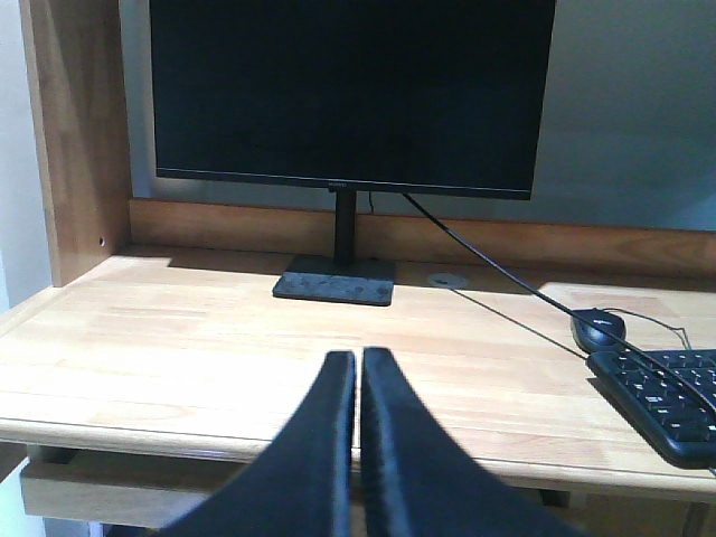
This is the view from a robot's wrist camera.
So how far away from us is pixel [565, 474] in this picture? 47.6cm
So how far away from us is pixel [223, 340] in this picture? 65.8cm
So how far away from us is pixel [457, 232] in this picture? 94.1cm
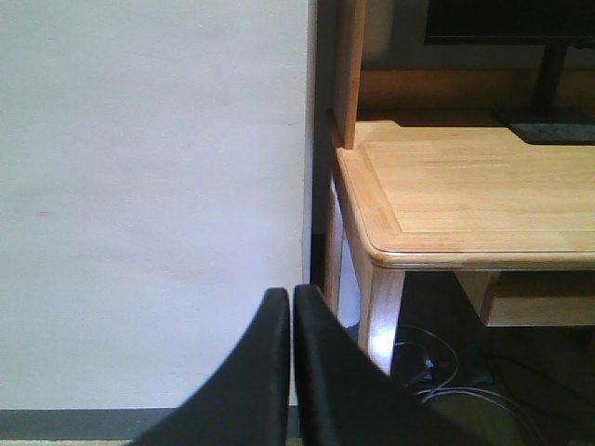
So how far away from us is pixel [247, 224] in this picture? 81.0cm
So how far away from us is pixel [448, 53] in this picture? 93.9cm
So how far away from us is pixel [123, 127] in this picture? 71.9cm
